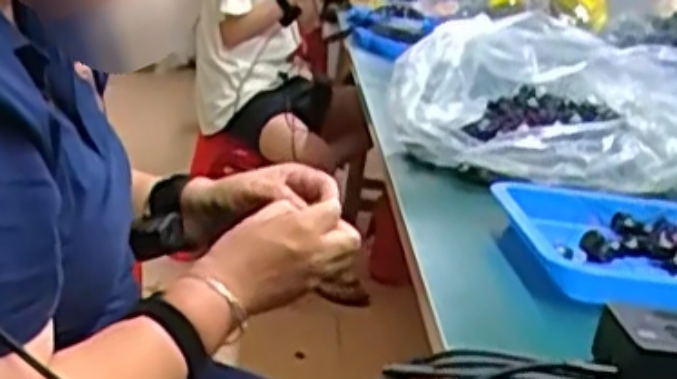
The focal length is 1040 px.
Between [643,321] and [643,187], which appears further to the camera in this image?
[643,187]

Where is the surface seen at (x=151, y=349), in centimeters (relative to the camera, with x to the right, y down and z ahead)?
(-13.8, 11.8, 75.8)

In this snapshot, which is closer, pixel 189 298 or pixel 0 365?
pixel 0 365

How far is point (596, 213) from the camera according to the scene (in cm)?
98.9

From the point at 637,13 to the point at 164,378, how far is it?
1.682 metres

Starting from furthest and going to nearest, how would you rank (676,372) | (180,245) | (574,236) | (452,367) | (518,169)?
(518,169) → (180,245) → (574,236) → (452,367) → (676,372)

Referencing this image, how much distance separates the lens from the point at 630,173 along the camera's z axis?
1.129 m

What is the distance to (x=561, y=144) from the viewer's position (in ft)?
3.612

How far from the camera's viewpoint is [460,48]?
4.045 ft

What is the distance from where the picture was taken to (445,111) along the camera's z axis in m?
1.185

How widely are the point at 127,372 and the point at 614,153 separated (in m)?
0.597

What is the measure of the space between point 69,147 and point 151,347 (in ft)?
0.519

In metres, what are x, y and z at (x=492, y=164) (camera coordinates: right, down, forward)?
(0.166, -0.027, 1.132)

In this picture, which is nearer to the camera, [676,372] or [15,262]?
[676,372]

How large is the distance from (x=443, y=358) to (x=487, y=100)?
723 mm

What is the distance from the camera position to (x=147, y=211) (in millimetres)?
1051

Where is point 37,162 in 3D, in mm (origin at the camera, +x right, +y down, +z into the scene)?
(-201, -18, 684)

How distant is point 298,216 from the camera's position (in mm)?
854

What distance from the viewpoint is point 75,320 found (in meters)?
0.766

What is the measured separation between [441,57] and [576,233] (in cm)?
35.4

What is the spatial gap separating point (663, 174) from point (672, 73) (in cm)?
13.2

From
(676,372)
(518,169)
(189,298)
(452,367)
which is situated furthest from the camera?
(518,169)

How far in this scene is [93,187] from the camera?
77.5 cm
